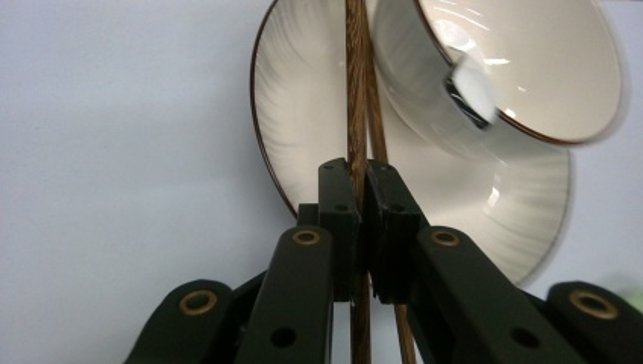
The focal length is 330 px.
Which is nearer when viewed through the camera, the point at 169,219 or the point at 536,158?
the point at 169,219

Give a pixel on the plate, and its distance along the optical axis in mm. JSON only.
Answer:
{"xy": [304, 114], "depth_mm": 160}

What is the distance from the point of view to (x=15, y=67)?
0.433 ft

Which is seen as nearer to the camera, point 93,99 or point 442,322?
point 442,322

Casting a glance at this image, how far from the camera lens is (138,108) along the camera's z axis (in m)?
0.144

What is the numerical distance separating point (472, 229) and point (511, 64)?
0.318 feet

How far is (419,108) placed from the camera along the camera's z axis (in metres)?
0.133

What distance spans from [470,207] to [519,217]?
0.088ft

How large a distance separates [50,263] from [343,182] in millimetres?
114

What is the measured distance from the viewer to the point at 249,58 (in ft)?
0.548

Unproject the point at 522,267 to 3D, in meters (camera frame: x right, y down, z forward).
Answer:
(0.100, 0.042, 0.163)

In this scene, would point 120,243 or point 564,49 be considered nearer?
point 120,243

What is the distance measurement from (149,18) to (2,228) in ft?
0.349

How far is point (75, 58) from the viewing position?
140mm

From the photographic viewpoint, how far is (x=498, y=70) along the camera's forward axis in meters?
0.190

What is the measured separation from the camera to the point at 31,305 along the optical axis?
11.6 centimetres

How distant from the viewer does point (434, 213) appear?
0.176m

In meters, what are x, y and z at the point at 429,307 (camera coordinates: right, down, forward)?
(0.024, 0.028, 0.073)
